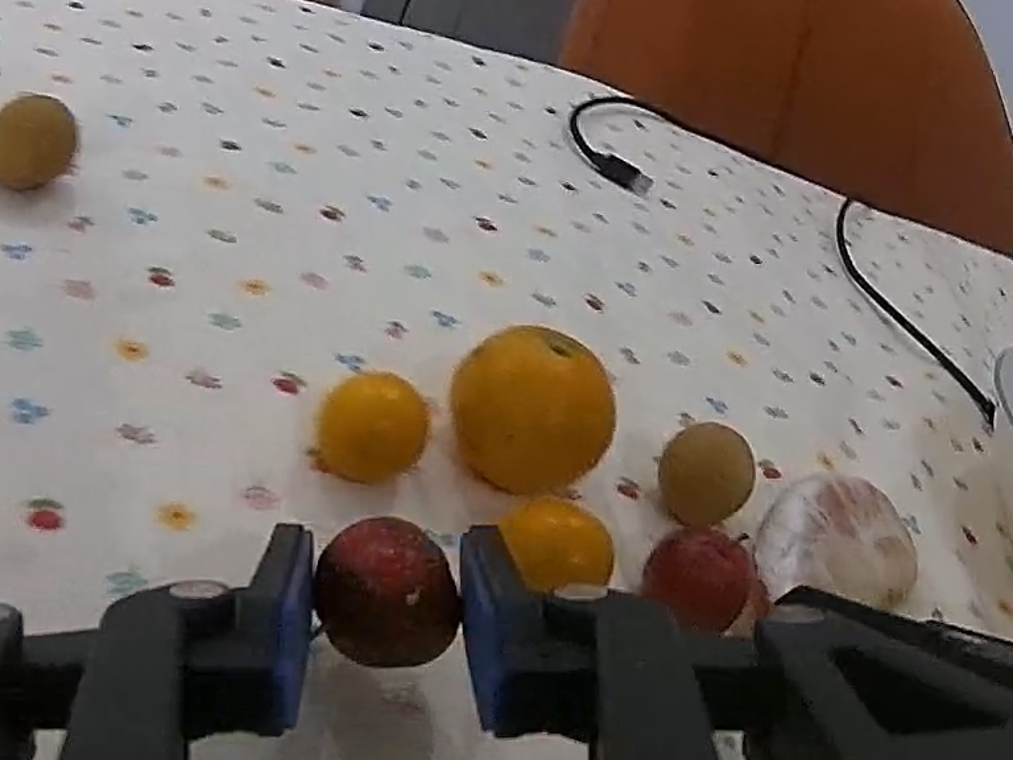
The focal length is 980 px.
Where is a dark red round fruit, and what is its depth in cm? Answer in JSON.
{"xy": [387, 594], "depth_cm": 13.2}
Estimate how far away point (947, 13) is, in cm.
68.7
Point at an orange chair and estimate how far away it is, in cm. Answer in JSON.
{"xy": [786, 31], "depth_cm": 65.7}
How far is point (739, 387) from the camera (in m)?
0.302
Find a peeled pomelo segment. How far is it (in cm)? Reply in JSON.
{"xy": [839, 538], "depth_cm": 22.3}
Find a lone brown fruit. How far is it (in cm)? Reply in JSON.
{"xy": [30, 143], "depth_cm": 24.8}
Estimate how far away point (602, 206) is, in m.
0.383
